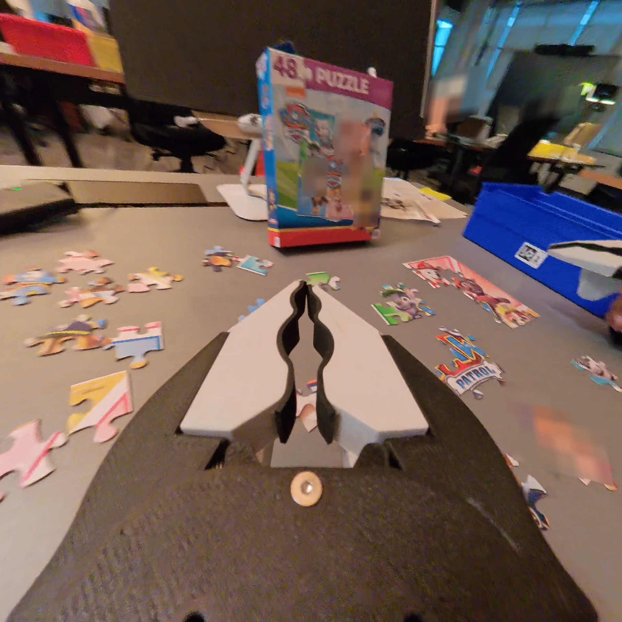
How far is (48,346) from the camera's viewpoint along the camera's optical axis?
0.679ft

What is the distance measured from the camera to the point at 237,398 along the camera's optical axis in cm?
7.2

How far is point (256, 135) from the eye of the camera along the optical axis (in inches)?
14.17

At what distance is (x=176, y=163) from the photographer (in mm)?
2648

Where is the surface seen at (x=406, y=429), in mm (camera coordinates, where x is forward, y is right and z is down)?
(65, 24, 29)

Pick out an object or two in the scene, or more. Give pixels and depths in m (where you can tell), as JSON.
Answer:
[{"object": "blue bin", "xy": [538, 229], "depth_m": 0.434}, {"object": "puzzle box", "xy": [323, 151]}, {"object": "grey table", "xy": [201, 232], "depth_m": 0.383}]

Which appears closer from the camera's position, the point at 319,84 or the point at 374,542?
the point at 374,542

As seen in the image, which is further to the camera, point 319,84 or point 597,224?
point 597,224

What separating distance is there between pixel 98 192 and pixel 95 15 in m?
1.774

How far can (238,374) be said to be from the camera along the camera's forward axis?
79mm

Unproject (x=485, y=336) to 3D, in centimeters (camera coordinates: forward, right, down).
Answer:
(31.6, 21.2, 3.1)

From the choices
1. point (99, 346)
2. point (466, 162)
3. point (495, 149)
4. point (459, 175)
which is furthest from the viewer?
point (466, 162)

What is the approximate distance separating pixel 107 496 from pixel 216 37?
0.443 meters

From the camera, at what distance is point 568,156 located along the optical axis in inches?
127.19

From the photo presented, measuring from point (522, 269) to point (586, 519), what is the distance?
408 millimetres

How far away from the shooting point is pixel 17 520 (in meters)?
0.134

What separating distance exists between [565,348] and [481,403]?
18.4 cm

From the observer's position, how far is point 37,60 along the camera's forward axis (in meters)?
0.998
